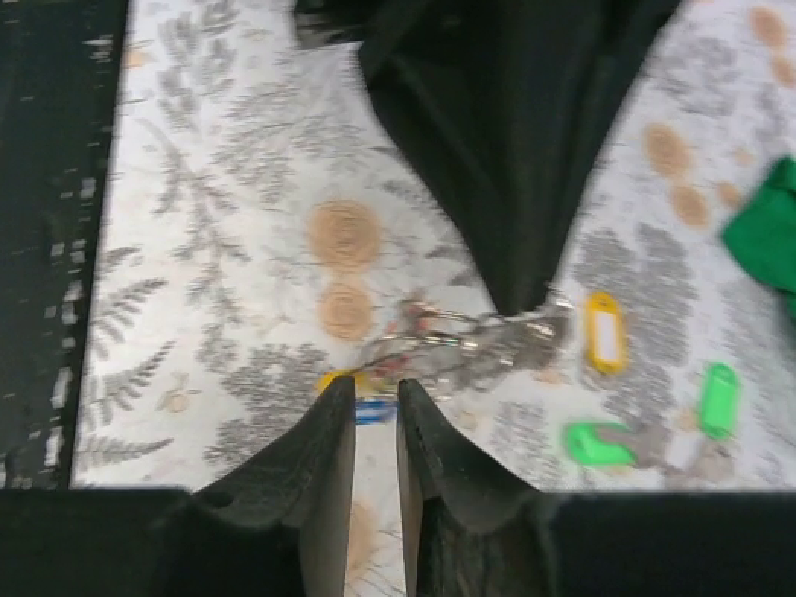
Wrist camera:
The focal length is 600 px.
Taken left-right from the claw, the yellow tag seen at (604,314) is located 0.129 m right.
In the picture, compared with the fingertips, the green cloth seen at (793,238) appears higher.
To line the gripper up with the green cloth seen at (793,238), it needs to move 0.272 m right.
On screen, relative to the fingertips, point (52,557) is lower.
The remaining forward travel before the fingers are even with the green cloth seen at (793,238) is 0.208 m.
